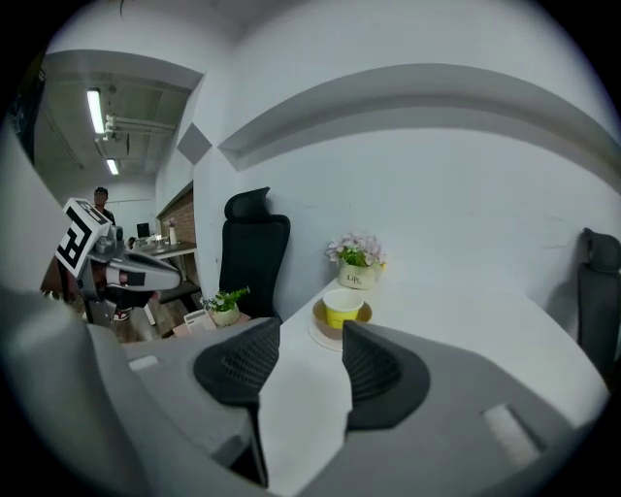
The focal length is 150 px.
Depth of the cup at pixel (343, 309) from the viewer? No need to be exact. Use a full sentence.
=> The range from the camera to the cup at pixel (343, 309) is 0.24 m.
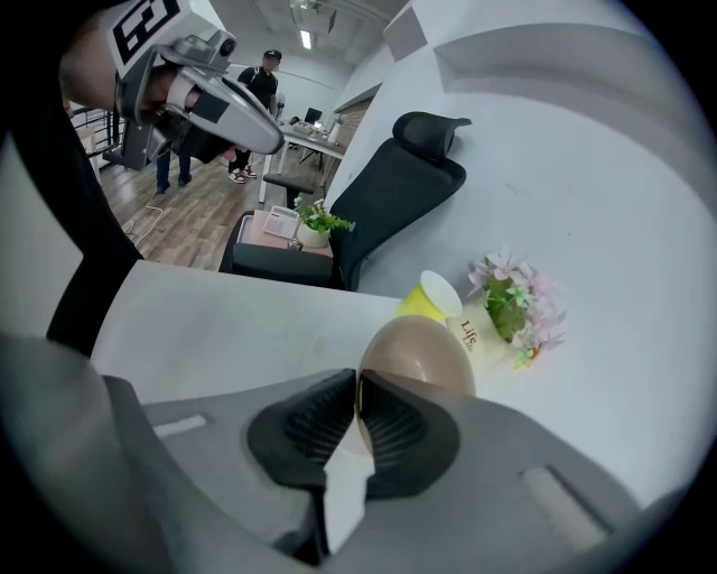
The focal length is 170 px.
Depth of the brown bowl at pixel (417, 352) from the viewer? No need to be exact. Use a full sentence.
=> The range from the camera to the brown bowl at pixel (417, 352) is 0.14 m.
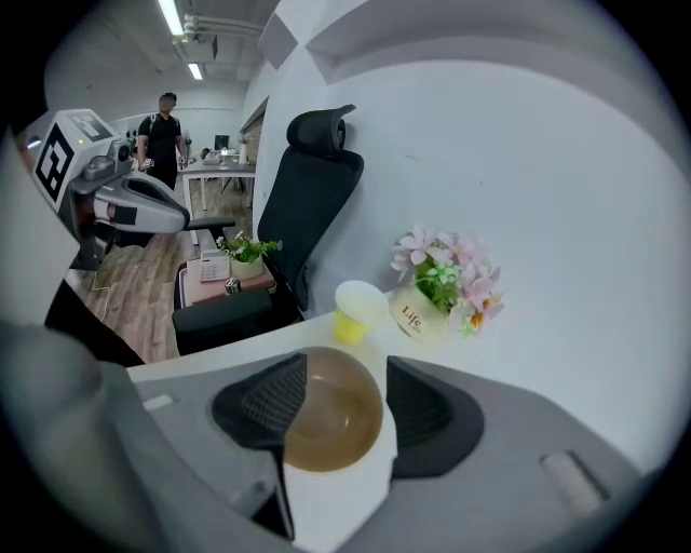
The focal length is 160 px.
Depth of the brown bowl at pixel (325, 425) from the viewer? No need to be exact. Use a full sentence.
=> The range from the camera to the brown bowl at pixel (325, 425) is 0.14 m.
